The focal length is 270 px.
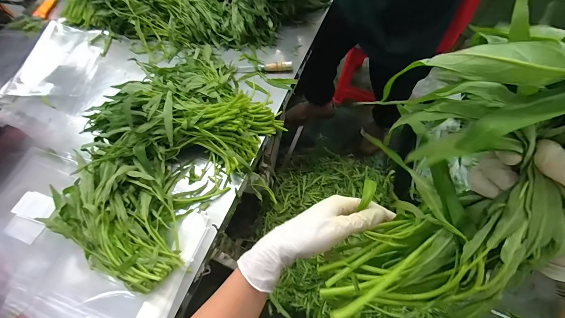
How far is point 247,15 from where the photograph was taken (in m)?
0.823

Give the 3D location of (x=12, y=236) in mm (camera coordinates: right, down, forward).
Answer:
(-642, 184, 633)

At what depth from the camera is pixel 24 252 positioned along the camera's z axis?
0.608 m

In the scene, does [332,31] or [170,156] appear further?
[332,31]

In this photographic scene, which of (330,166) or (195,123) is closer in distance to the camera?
(195,123)

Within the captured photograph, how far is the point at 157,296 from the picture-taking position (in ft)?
1.741

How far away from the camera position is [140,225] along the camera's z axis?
568 mm

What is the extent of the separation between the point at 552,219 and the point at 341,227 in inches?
6.25

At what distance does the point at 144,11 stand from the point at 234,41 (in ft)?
1.045

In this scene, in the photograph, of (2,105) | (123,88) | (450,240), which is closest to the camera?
(450,240)

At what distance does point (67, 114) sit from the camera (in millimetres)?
796

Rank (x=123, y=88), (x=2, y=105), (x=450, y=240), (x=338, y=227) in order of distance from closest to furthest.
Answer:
(x=450, y=240) < (x=338, y=227) < (x=123, y=88) < (x=2, y=105)

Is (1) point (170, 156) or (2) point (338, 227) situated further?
(1) point (170, 156)

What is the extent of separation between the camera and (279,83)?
794 millimetres

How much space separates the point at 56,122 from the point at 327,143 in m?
1.195

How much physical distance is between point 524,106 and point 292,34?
85.9 centimetres

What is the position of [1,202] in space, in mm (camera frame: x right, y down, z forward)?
(-712, 110, 674)

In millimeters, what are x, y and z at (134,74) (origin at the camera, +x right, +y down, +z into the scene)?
(-471, -268, 845)

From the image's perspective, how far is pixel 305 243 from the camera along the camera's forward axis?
0.280 m

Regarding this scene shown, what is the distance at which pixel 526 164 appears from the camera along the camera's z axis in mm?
172

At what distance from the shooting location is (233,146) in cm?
64.9

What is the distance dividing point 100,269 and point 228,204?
0.294m

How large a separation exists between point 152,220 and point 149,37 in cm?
63.5
